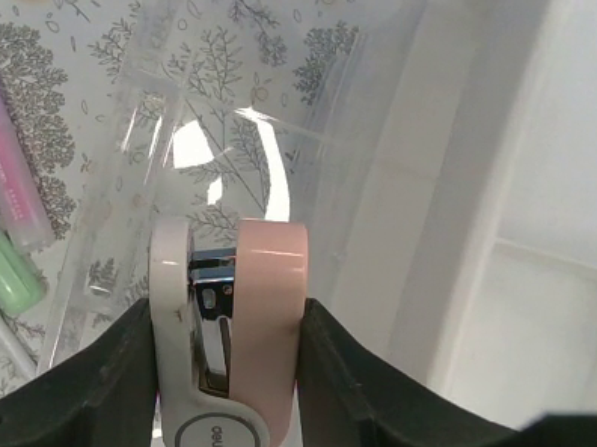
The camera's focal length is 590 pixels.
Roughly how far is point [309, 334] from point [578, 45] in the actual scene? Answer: roughly 0.116 m
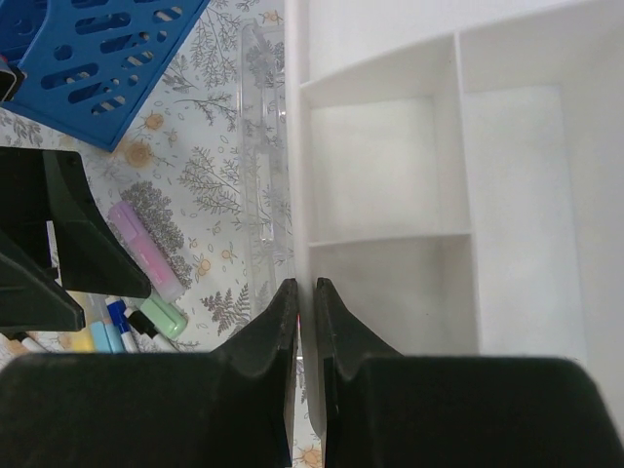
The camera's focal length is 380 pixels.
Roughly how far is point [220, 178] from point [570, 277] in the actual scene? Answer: roughly 0.315 m
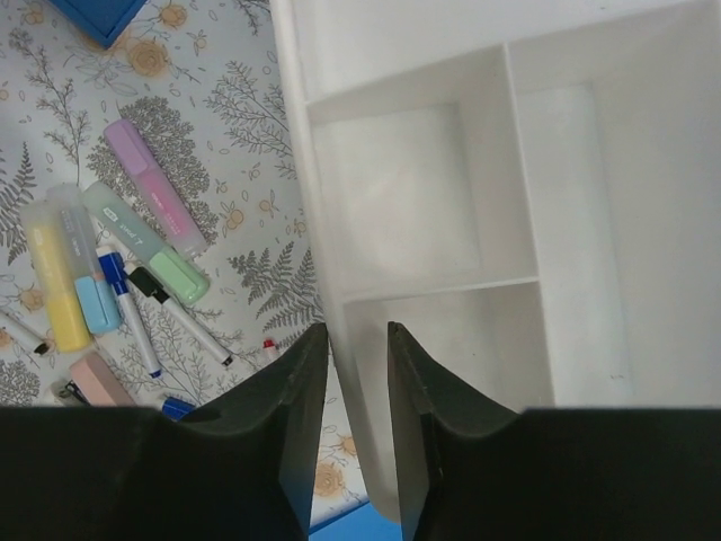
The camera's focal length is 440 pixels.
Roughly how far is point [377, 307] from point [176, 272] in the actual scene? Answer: roughly 0.237 m
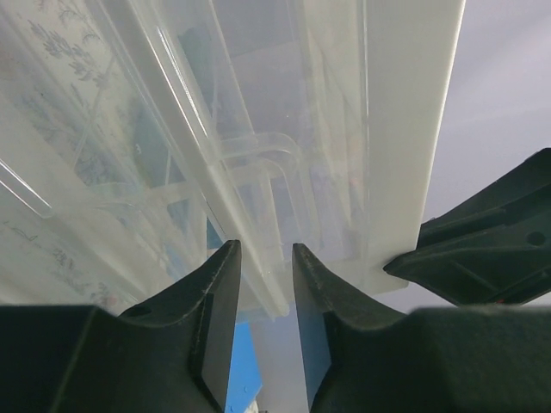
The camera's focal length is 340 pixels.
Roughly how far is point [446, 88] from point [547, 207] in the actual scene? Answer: roughly 0.132 m
